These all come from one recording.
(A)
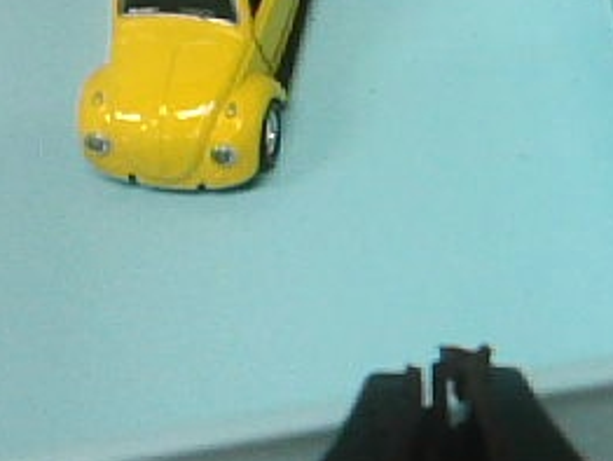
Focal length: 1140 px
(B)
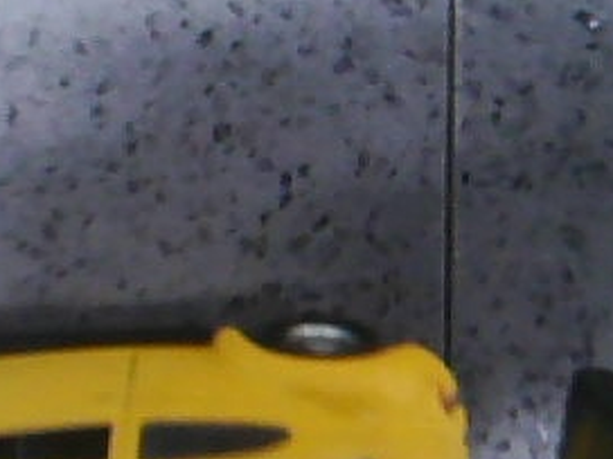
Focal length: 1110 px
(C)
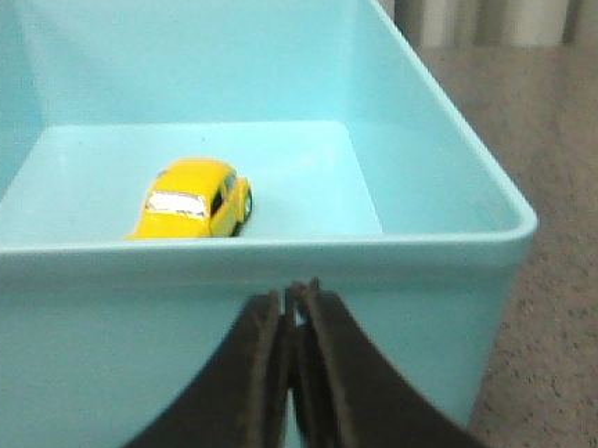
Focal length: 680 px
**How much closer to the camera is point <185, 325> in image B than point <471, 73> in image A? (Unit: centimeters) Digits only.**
14.1

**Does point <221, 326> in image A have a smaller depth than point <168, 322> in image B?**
no

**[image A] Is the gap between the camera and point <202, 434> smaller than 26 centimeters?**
yes

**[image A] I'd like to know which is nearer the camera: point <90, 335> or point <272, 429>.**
point <272, 429>

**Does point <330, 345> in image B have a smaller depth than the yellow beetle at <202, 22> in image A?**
yes

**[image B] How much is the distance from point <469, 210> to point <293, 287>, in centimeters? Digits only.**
2.8

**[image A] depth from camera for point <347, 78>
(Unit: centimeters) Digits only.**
30.7

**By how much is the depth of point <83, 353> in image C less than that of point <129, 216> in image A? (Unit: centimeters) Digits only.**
9.1

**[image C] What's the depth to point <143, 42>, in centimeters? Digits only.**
46.0

